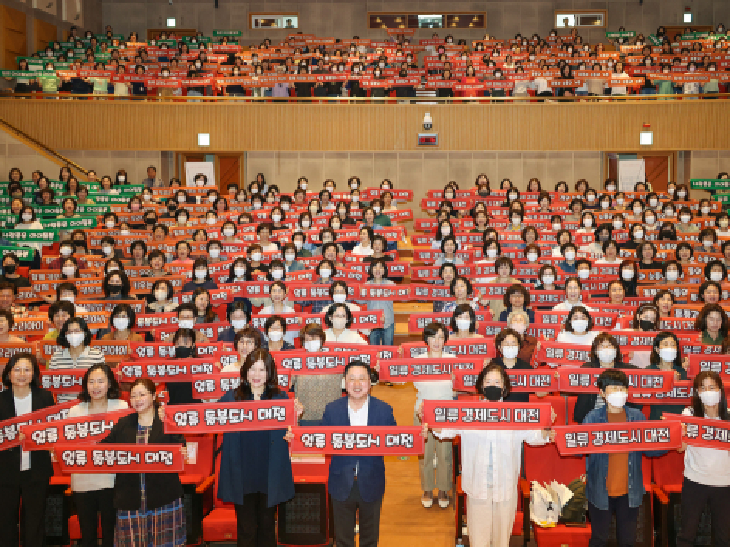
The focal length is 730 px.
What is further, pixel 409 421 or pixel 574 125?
pixel 574 125

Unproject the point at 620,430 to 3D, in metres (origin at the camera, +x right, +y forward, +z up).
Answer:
(1.76, 4.97, -1.08)

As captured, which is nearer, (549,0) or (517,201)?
(517,201)

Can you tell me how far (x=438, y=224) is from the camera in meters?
12.8

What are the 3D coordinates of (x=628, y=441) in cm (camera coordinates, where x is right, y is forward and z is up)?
(181, 498, -116)

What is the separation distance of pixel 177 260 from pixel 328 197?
4337 millimetres

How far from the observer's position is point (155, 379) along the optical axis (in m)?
6.53

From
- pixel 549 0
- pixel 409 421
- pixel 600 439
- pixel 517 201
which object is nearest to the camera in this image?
pixel 600 439

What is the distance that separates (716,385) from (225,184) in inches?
651

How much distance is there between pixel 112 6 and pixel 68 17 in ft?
7.08

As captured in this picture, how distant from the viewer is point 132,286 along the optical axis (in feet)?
32.2

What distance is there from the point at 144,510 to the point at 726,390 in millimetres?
4527

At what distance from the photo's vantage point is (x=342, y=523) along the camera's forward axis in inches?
205

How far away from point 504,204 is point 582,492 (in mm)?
9505

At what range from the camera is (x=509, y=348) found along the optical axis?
6.13m

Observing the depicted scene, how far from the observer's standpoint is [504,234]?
12.2 metres

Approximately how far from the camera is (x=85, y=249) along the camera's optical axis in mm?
11105

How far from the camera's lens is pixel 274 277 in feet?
31.4

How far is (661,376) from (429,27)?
73.2ft

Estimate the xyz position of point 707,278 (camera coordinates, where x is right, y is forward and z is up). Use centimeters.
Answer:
(441, 926, -7)

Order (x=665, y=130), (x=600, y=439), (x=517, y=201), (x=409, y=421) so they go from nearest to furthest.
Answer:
(x=600, y=439) → (x=409, y=421) → (x=517, y=201) → (x=665, y=130)

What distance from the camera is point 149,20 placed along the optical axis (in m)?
26.4

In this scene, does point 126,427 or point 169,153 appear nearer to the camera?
point 126,427
